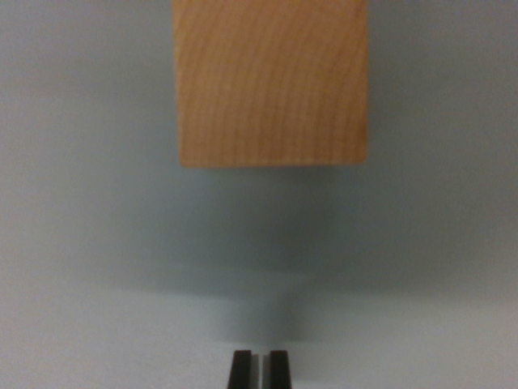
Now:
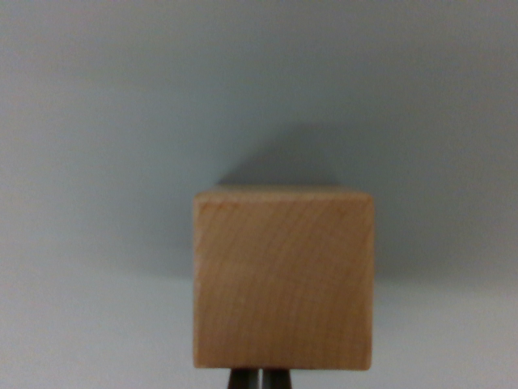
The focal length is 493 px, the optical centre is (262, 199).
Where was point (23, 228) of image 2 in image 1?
out of view
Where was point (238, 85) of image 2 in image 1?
out of view
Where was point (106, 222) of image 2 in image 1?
[83, 59]
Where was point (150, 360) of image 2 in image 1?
[131, 206]
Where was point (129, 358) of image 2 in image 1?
[109, 205]
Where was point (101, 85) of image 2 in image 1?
out of view
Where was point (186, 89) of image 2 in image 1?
out of view
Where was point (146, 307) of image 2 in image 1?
[126, 151]
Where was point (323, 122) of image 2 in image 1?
out of view
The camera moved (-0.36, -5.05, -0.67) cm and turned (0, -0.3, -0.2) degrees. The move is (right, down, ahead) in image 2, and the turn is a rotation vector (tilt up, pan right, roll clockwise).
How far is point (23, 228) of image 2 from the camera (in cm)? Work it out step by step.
Same point in image 1: out of view, so can't triangulate
Depth ≈ 16.1 cm
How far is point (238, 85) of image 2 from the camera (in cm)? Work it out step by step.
Same point in image 1: out of view, so can't triangulate
Depth ≈ 15.6 cm
